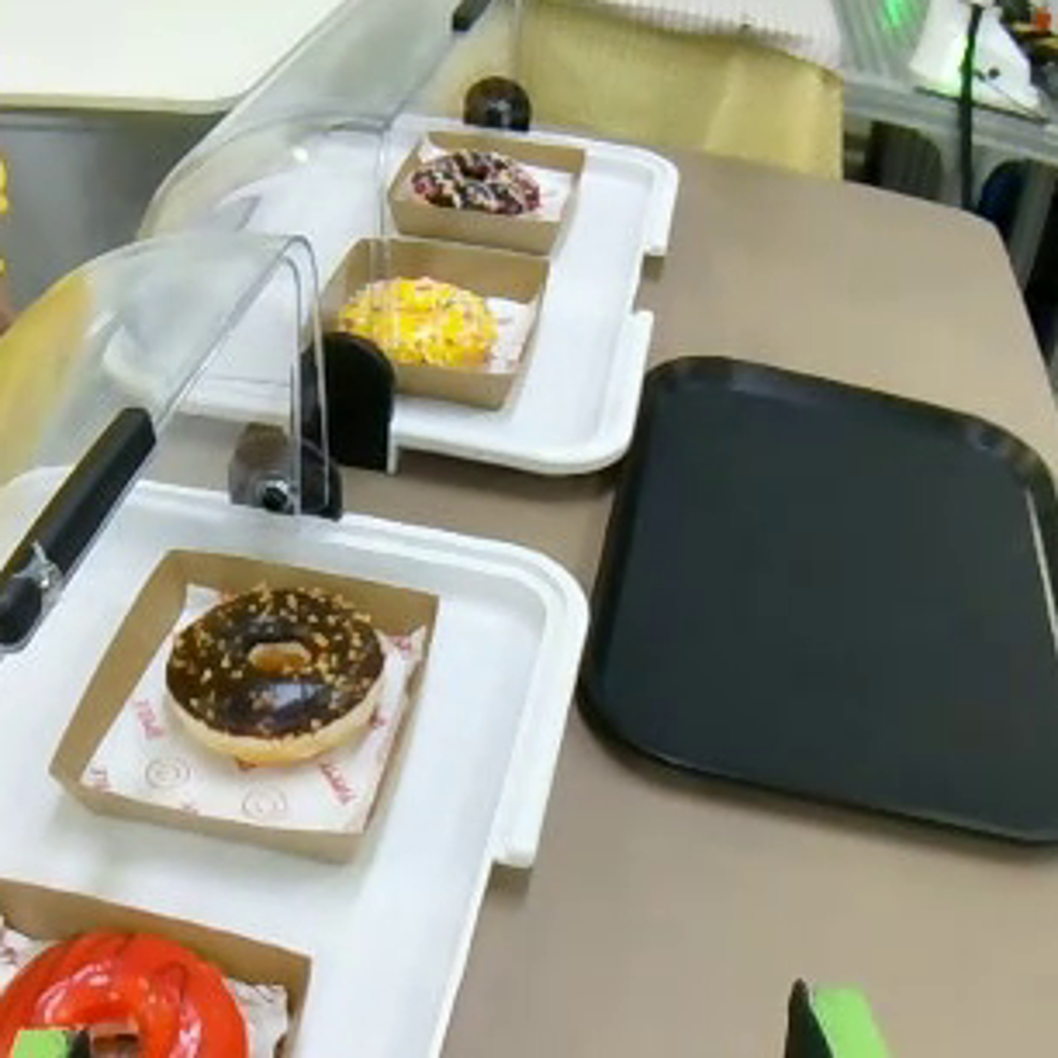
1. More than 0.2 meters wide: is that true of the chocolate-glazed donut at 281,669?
No.
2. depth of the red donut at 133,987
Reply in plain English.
In camera coordinates, the red donut at 133,987 has a depth of 0.40 meters.
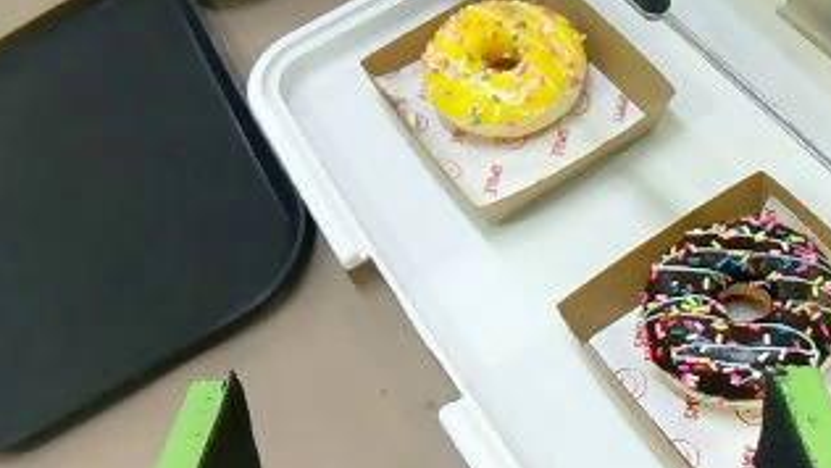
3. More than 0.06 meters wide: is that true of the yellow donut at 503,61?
Yes.
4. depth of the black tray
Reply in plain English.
In camera coordinates, the black tray has a depth of 0.59 meters.
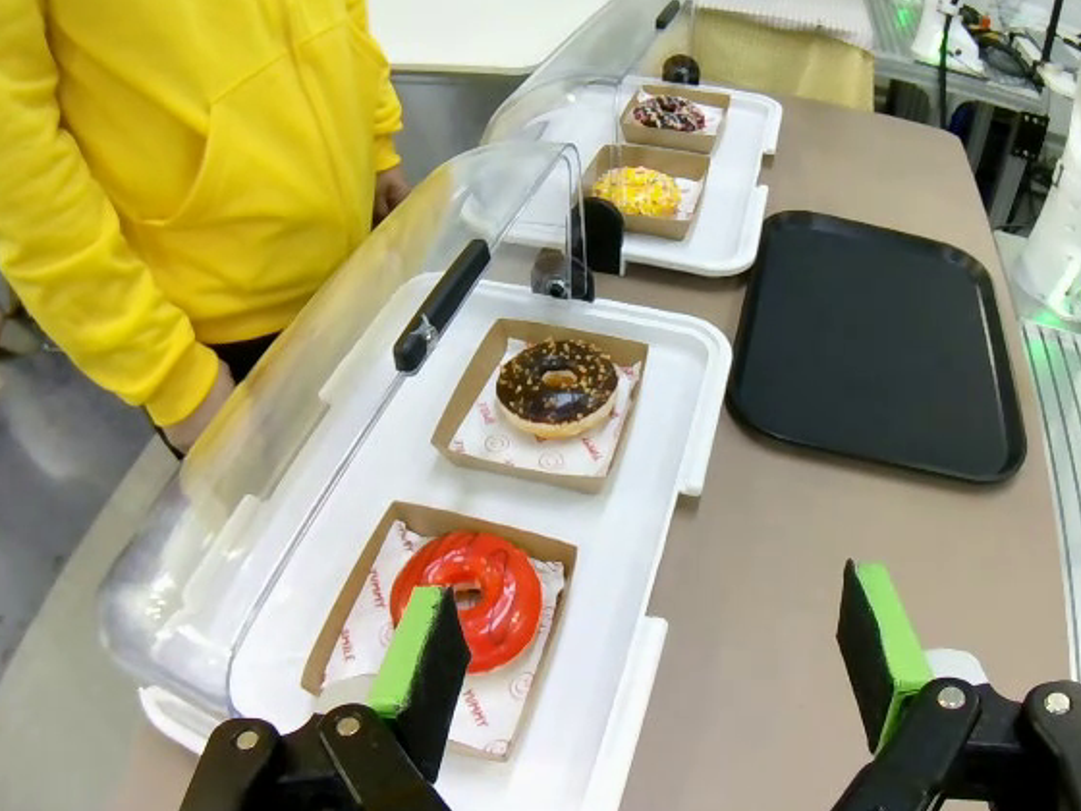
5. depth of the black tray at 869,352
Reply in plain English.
In camera coordinates, the black tray at 869,352 has a depth of 0.61 meters.
